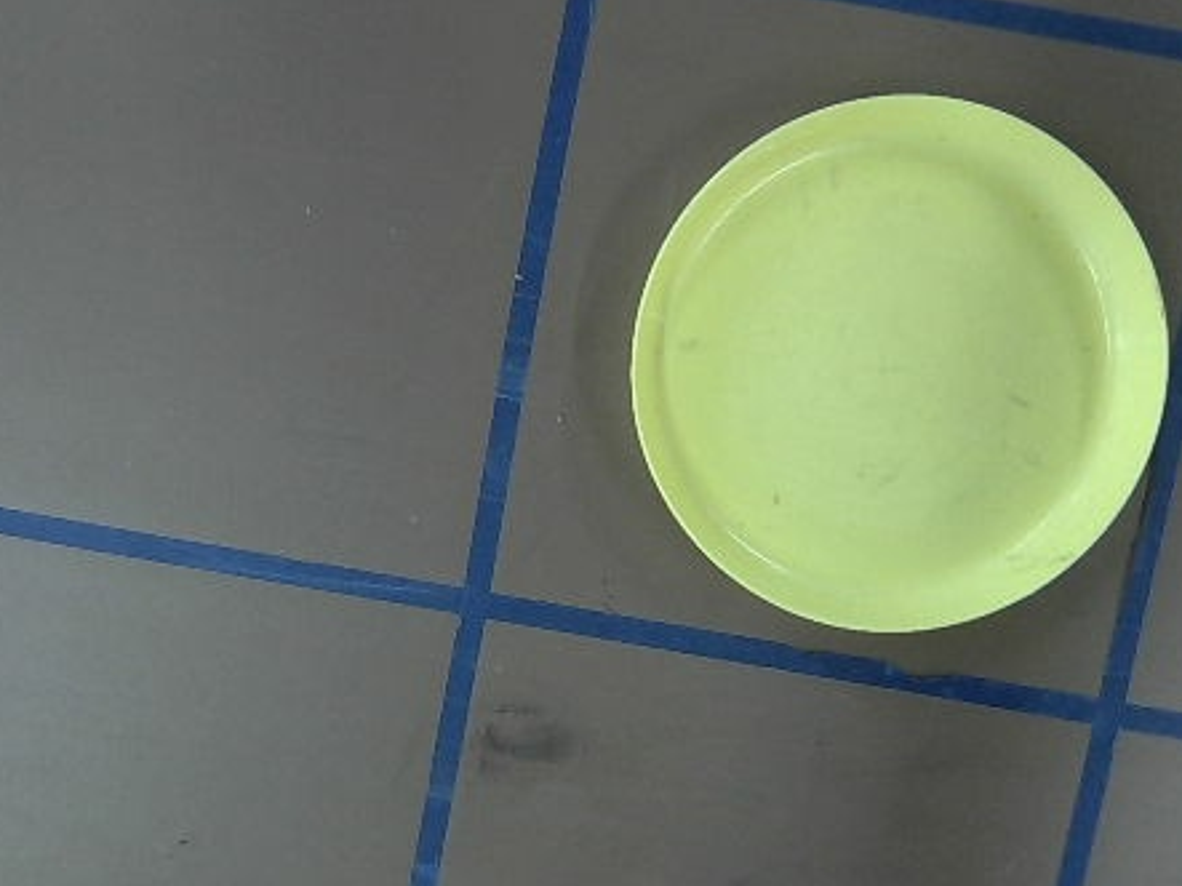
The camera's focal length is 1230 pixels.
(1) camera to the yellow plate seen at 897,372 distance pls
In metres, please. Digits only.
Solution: 0.437
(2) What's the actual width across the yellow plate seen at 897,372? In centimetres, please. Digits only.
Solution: 18.3
